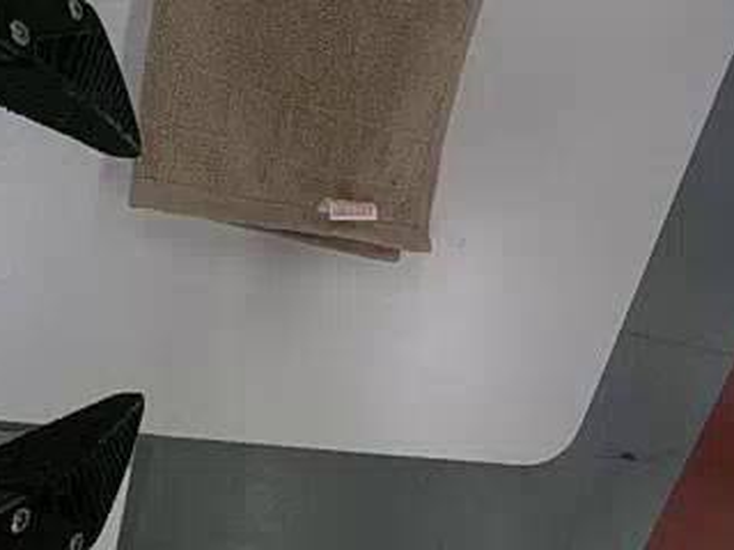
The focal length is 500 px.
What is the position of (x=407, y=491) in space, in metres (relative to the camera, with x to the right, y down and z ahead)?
(0.113, 0.628, 1.451)

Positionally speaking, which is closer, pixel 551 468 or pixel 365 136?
pixel 365 136

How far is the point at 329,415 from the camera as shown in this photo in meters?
0.33

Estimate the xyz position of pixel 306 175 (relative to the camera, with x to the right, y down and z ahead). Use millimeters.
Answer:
(-34, -56, 275)

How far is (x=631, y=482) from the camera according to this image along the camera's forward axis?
5.825 ft

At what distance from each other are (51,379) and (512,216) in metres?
0.30

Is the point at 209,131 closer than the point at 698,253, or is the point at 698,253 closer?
the point at 209,131

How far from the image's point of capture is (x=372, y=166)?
288mm

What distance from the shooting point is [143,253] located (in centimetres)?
26.3

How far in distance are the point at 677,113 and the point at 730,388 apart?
186.2 cm

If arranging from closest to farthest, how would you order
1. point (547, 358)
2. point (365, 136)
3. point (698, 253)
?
1. point (365, 136)
2. point (547, 358)
3. point (698, 253)

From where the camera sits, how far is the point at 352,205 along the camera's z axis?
282 millimetres

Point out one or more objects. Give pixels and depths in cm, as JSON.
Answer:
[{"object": "towel", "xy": [301, 127], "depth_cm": 26.7}]

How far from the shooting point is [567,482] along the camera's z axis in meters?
1.67

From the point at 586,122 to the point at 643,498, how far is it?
6.310 feet

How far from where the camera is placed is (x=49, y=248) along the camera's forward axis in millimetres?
247

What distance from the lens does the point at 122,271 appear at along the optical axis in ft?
0.86

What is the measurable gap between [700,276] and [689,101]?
148.4cm
